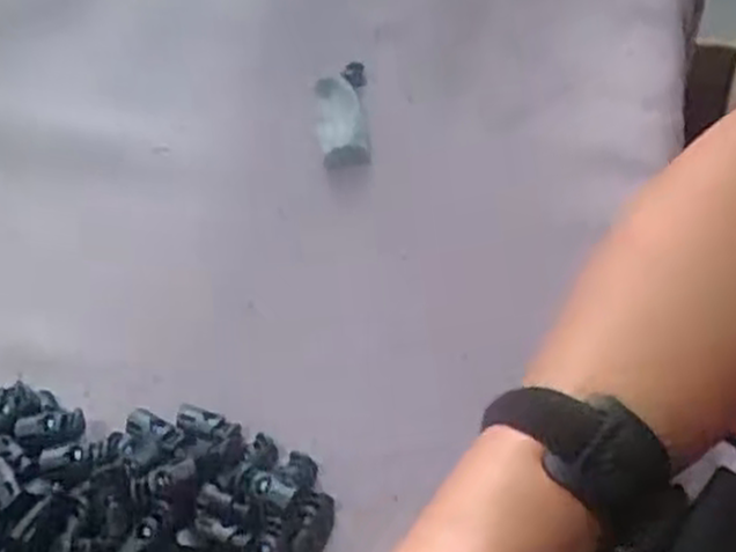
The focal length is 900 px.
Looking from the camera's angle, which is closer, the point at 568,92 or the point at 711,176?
the point at 711,176

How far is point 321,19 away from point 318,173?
96 millimetres

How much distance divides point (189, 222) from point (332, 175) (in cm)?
7.5

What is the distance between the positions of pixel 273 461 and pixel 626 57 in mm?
276

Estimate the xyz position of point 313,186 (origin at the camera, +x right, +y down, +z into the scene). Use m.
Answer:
(-0.028, -0.045, 0.451)

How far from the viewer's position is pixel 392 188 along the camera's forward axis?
44.8cm

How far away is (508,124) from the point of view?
45.8 centimetres

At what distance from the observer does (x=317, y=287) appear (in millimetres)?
432

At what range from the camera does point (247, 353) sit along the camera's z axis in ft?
1.369

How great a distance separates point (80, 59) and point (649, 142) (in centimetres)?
32.4

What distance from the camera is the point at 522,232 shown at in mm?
435

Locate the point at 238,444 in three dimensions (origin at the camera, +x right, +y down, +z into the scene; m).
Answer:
(-0.054, 0.070, 0.376)

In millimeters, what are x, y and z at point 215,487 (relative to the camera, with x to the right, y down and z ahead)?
(-61, 85, 364)

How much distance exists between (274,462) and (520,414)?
116 millimetres

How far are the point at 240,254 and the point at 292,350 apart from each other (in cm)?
5.5

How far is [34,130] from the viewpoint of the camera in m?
0.497

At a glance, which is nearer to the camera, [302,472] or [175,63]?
[302,472]

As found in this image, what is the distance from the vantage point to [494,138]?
0.456 m

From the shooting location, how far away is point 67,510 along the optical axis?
0.357 metres

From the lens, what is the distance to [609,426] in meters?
0.299

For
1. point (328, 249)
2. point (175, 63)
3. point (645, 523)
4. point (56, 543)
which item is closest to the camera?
point (645, 523)

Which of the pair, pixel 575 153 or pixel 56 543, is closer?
pixel 56 543

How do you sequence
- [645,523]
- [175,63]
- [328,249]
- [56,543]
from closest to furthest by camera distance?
[645,523] → [56,543] → [328,249] → [175,63]
